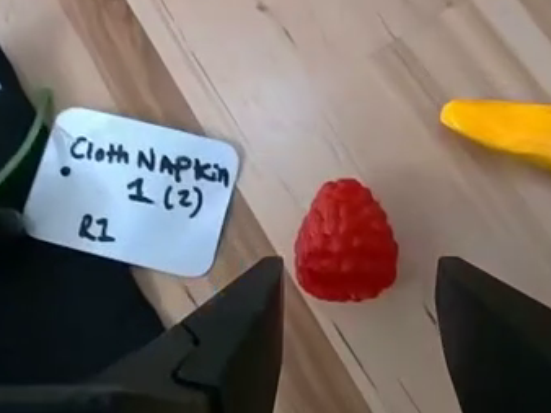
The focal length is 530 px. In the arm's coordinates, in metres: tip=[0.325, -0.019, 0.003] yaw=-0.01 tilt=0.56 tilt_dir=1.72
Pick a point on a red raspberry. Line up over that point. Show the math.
Red raspberry: pixel (344, 239)
Going straight down, the gripper lands at: (370, 285)
Offset right in the picture ≈ -0.005 m
Offset up in the picture ≈ 0.010 m
Picture right, in the arm's axes = (cos(yaw), sin(yaw)) = (cos(-0.01), sin(-0.01)) = (1.000, -0.010)
Picture up, in the arm's axes = (-sin(yaw), cos(yaw)) = (0.010, 1.000)
Move = offset right × picture right + offset up × picture up = -0.005 × (1.000, -0.010) + 0.010 × (0.010, 1.000) = (-0.005, 0.010) m
New position = tip + move = (0.325, -0.019) + (-0.005, 0.010) = (0.320, -0.009) m
Length of the move = √((-0.005)² + 0.010²) = 0.011 m
Lined up before moving (within 0.02 m)? 0.011 < 0.02, so yes
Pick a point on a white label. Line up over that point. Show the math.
White label: pixel (131, 191)
Going straight down, the gripper lands at: (370, 285)
Offset right in the picture ≈ -0.060 m
Offset up in the picture ≈ 0.024 m
Picture right, in the arm's axes = (cos(yaw), sin(yaw)) = (cos(-0.01), sin(-0.01)) = (1.000, -0.010)
Picture up, in the arm's axes = (-sin(yaw), cos(yaw)) = (0.010, 1.000)
Move = offset right × picture right + offset up × picture up = -0.060 × (1.000, -0.010) + 0.024 × (0.010, 1.000) = (-0.060, 0.025) m
New position = tip + move = (0.325, -0.019) + (-0.060, 0.025) = (0.265, 0.006) m
Length of the move = √((-0.060)² + 0.025²) = 0.065 m
Lined up before moving (within 0.02 m)? 0.065 ≥ 0.02, so no
